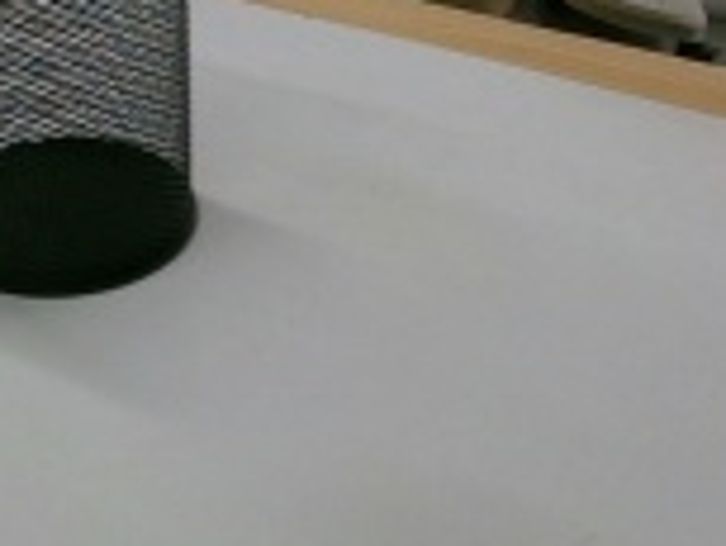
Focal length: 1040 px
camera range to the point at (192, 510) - 22.5 cm.
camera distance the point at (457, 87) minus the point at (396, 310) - 11.9 cm.
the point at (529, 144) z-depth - 38.0 cm.
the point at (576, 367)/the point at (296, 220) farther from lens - The point at (296, 220).
